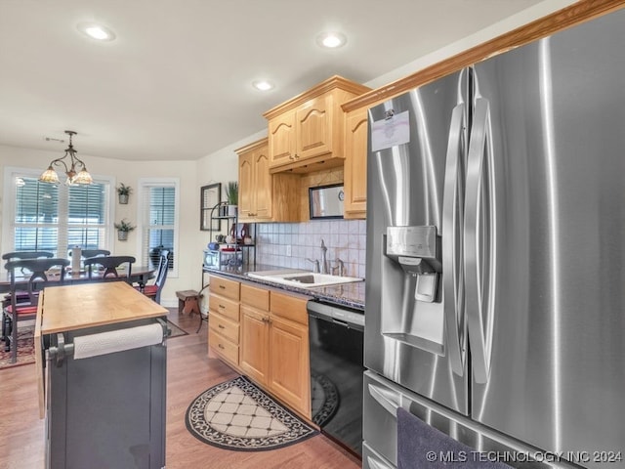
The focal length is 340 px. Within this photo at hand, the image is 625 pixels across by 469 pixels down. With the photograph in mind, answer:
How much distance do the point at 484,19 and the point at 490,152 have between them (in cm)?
148

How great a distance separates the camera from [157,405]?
5.61ft

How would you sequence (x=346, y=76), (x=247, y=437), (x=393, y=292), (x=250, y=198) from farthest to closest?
1. (x=250, y=198)
2. (x=346, y=76)
3. (x=247, y=437)
4. (x=393, y=292)

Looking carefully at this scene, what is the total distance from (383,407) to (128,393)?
3.97ft

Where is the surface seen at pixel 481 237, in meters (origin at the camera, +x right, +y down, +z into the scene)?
(0.48, 0.01, 0.97)

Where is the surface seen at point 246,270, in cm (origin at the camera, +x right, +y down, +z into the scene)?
(-67, 36, 344)

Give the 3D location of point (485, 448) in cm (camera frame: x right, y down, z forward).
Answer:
(50, 62, 98)

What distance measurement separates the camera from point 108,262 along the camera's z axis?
12.7ft

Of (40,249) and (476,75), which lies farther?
(40,249)

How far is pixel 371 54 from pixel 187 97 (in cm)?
172

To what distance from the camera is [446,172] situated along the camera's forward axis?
1059 millimetres

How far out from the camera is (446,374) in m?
1.07

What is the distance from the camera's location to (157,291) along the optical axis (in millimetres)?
4469

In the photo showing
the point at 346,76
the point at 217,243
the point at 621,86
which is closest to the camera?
the point at 621,86

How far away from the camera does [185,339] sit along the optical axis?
4117 mm

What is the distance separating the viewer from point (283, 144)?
9.52ft

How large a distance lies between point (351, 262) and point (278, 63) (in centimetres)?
162

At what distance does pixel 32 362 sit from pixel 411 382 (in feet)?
12.7

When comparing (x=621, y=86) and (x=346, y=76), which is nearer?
(x=621, y=86)

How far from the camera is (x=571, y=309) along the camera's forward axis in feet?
2.71

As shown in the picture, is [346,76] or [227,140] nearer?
[346,76]

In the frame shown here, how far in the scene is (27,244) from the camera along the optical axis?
507 cm

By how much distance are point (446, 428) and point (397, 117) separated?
107cm
